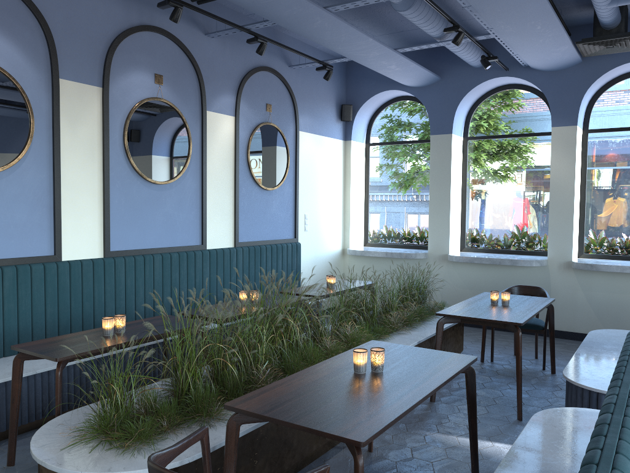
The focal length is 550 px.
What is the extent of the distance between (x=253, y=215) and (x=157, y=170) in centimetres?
159

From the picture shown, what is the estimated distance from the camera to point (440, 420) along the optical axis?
4.19m

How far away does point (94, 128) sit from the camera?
485 centimetres

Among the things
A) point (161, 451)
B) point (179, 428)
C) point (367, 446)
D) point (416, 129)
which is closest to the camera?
point (161, 451)

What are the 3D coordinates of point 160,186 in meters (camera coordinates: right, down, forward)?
(-1.56, -0.50, 5.50)

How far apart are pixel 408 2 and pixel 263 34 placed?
2.21 metres

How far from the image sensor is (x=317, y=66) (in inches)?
308

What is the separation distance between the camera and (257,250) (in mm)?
6714

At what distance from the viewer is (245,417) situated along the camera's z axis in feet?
7.93

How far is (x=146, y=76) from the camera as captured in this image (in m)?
5.30

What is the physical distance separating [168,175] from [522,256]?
4763 millimetres

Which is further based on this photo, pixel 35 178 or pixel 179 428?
pixel 35 178

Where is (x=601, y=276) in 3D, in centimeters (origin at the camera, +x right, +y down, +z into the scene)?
(351, 49, 668)

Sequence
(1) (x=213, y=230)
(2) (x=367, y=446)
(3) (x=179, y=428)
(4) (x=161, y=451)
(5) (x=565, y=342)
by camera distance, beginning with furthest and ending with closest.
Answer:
(5) (x=565, y=342)
(1) (x=213, y=230)
(2) (x=367, y=446)
(3) (x=179, y=428)
(4) (x=161, y=451)

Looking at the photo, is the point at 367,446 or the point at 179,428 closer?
the point at 179,428

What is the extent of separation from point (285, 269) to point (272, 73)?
253 centimetres

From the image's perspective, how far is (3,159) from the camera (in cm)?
419

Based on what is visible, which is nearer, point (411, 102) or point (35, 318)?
point (35, 318)

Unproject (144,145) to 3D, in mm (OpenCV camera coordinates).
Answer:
(-1659, -888, 5301)

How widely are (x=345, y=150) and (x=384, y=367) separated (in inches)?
234

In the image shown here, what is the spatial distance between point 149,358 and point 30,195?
1671mm

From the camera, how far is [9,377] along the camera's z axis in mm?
3707

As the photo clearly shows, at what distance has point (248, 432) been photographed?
2.85 metres
